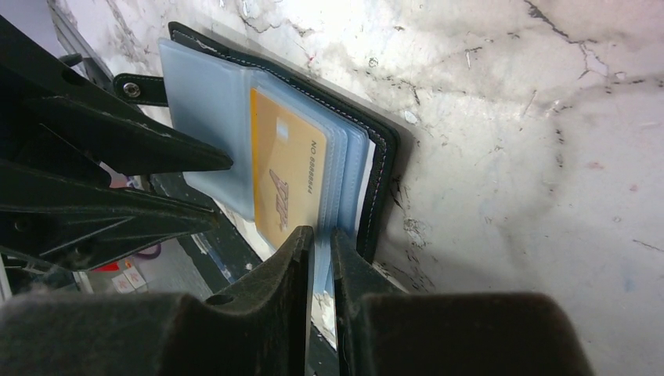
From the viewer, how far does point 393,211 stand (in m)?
0.131

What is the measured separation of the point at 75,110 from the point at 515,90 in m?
0.174

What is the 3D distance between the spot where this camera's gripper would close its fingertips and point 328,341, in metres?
0.092

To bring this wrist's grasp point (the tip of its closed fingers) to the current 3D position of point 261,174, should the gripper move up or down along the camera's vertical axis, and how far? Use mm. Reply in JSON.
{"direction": "up", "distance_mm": 27}

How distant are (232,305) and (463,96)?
8.1 cm

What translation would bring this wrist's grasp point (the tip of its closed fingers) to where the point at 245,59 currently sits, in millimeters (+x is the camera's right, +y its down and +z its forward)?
(-37, -82, 14)

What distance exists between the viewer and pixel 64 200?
0.139 m

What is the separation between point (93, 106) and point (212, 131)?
0.181 feet

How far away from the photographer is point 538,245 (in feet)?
0.310

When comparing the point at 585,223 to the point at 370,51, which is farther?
the point at 370,51

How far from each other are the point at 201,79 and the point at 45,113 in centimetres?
6.9

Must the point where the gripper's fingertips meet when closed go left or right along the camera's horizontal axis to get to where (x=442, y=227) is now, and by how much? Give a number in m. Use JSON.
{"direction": "right", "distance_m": 0.042}

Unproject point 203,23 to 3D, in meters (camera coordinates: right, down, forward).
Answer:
(-0.075, -0.096, 0.193)

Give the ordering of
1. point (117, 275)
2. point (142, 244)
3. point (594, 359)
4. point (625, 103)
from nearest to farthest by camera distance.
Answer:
point (625, 103) → point (594, 359) → point (142, 244) → point (117, 275)

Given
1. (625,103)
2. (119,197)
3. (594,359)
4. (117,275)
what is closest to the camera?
(625,103)

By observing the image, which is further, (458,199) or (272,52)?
(272,52)

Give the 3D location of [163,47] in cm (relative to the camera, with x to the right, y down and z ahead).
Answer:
(-9.2, -7.6, 18.0)

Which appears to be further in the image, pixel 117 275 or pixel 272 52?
pixel 117 275

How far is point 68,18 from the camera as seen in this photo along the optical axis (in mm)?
463

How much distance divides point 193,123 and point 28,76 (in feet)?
0.238

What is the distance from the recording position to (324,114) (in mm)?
129

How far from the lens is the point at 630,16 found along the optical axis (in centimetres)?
6.7

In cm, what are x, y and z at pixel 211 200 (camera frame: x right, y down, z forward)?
(-10.0, 0.9, 27.6)

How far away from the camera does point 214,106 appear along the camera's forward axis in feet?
0.584

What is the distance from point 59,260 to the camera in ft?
0.537

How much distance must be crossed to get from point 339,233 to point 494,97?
70 mm

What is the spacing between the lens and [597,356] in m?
0.092
